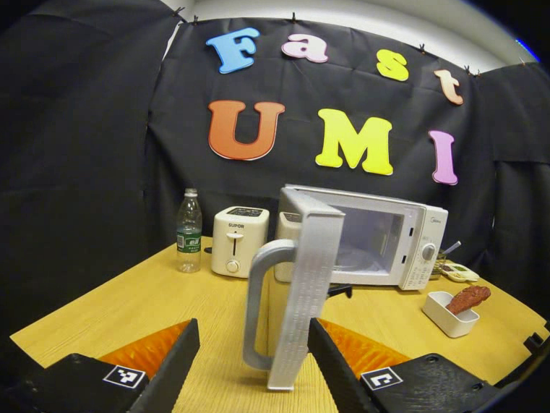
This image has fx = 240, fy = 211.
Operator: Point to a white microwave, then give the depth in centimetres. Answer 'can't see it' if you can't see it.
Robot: (394, 248), 49 cm
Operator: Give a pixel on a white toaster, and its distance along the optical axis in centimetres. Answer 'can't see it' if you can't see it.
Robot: (238, 241), 49 cm
